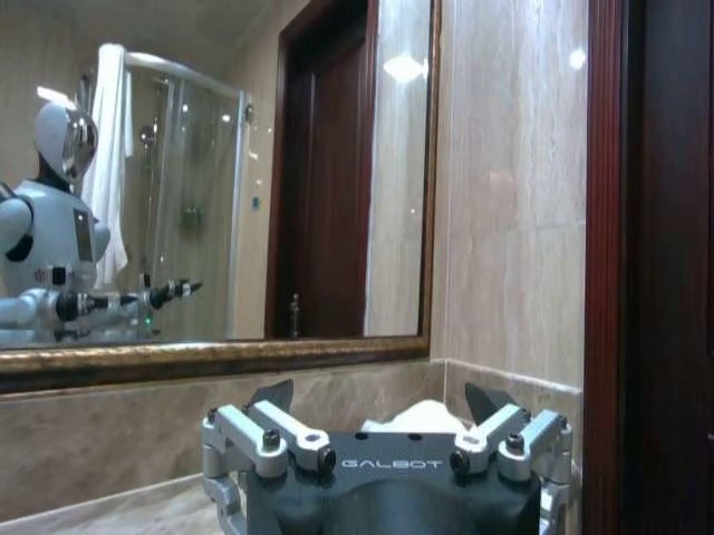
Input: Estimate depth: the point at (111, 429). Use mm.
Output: 528mm
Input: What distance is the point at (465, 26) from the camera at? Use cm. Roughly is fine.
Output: 111cm
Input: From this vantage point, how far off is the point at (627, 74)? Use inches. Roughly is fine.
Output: 31in
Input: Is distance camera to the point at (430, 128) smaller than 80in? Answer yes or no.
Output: Yes
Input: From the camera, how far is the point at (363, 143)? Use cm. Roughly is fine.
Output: 155cm
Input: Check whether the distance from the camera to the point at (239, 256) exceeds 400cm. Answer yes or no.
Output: No
